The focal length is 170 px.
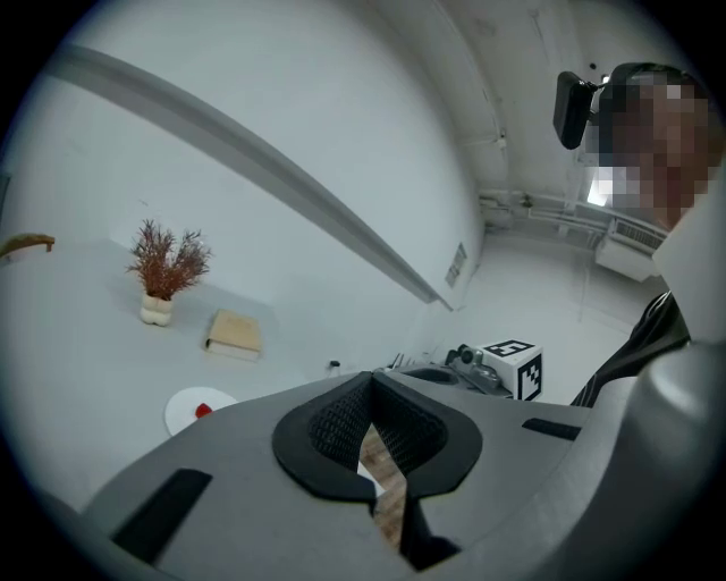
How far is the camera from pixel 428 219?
142.3cm

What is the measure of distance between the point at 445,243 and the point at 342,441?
1963 millimetres

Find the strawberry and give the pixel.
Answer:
[204,410]

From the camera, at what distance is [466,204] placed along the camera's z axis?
6.047 feet

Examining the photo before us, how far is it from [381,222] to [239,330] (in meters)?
1.004

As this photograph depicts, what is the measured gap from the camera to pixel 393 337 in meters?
1.910

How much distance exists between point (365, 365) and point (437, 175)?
2024mm

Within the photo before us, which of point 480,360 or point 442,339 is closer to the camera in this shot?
point 480,360

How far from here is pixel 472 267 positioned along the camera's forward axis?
2.489 metres

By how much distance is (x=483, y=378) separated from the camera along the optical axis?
0.155 metres

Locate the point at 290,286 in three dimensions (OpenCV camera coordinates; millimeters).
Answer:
(-455, -22, 1009)

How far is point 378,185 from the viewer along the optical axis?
3.270 ft

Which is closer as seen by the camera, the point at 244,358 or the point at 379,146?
the point at 244,358

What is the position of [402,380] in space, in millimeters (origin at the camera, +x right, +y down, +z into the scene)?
(23, 56, 98)

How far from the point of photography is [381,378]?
0.327 feet

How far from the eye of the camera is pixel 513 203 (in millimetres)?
1759

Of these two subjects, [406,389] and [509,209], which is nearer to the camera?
[406,389]

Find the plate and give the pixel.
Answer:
(179, 418)

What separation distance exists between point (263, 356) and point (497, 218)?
3.267m
